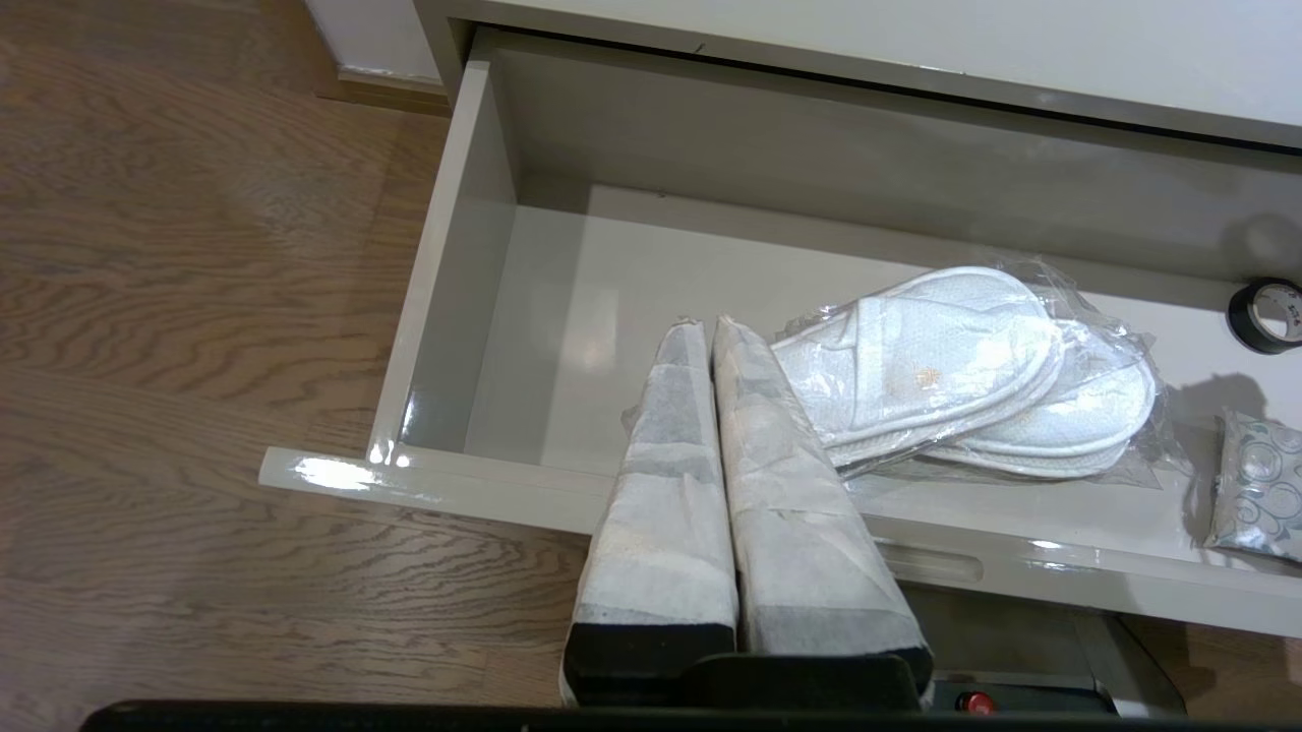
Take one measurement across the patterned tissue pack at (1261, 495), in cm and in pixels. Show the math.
True size ≈ 10.4 cm
Opposite edges: (1253, 553), (1272, 422)
Apparent size = √((1272 − 1253)² + (553 − 422)²) = 132 px
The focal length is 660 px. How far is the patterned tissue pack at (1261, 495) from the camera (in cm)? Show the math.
Depth = focal length × true size ÷ apparent size = 660 × 10.4 ÷ 132 = 52.0 cm
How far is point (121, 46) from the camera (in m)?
1.107
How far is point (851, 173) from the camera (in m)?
0.512
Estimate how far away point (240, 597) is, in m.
0.885
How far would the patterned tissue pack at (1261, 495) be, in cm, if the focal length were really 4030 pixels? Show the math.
Depth = focal length × true size ÷ apparent size = 4030 × 10.4 ÷ 132 = 317.5 cm
